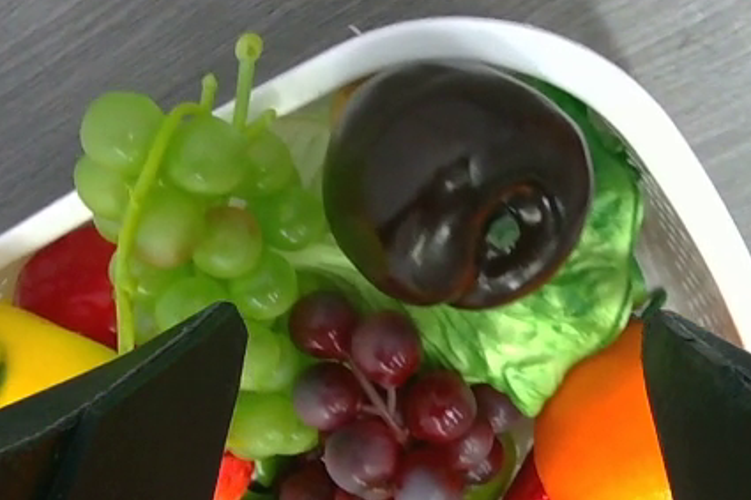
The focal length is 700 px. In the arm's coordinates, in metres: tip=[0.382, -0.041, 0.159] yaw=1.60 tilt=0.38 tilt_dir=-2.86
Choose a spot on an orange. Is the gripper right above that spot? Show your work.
Orange: pixel (598, 458)
Spot straight below the gripper: (450, 290)
Error right in the image ≈ 0.042 m
Error up in the image ≈ -0.068 m
Image right, in the arm's axes = (cos(yaw), sin(yaw)) = (cos(1.60), sin(1.60)) = (-0.029, 1.000)
Image up, in the arm's axes = (-sin(yaw), cos(yaw)) = (-1.000, -0.029)
Move = error right * image right + error up * image up = 0.042 * (-0.029, 1.000) + (-0.068) * (-1.000, -0.029) = (0.067, 0.044) m
New position = tip + move = (0.382, -0.041) + (0.067, 0.044) = (0.449, 0.003) m
Distance to move = sqrt(0.067^2 + 0.044^2) = 0.080 m
Lined up (within 0.02 m)? 0.080 >= 0.02, so no
